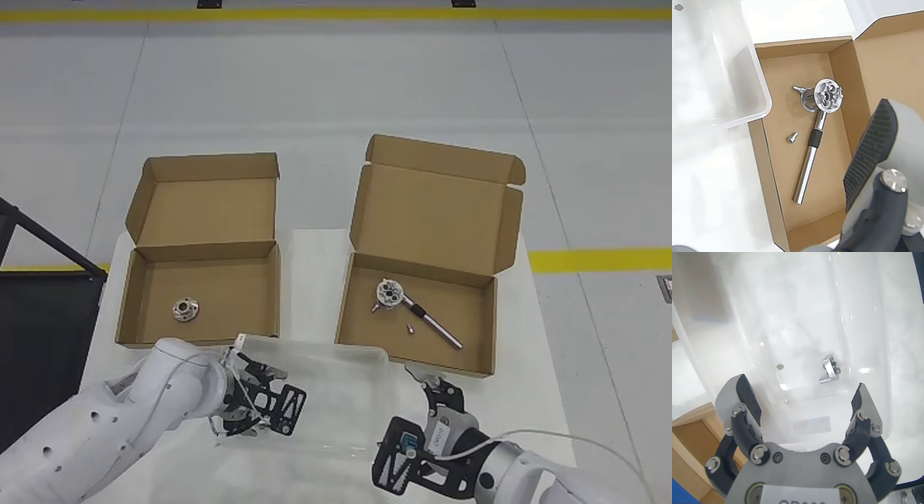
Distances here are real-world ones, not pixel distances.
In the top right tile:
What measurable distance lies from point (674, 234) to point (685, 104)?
0.19 metres

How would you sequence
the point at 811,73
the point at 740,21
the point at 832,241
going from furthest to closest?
the point at 811,73 → the point at 832,241 → the point at 740,21

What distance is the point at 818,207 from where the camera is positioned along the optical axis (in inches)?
18.74

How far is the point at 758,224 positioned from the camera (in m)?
0.43

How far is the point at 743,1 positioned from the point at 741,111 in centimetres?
20.1

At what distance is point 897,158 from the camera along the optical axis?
8.8cm

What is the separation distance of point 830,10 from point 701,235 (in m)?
0.48

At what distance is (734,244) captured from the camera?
1.330 feet

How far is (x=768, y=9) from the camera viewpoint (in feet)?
1.42

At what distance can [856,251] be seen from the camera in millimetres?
69

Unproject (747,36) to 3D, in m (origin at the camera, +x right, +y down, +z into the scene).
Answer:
(-0.068, -0.115, 0.308)

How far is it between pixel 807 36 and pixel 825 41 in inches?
2.89

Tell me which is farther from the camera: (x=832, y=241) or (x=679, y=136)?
(x=832, y=241)

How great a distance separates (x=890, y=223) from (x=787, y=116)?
37.9cm

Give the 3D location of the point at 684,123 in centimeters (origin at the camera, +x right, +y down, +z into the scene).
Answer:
(-17.5, 0.0, 36.0)

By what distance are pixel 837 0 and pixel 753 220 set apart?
0.47 m

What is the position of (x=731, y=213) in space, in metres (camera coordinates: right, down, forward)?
(-0.108, 0.141, 0.401)

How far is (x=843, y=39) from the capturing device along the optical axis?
1.414ft

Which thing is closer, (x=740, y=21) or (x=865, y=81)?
(x=740, y=21)

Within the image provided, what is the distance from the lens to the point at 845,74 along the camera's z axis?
18.77 inches

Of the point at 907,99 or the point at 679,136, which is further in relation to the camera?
the point at 907,99

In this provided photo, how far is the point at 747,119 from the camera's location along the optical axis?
0.32m

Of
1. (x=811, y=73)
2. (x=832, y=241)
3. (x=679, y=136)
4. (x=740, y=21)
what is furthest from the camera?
(x=811, y=73)
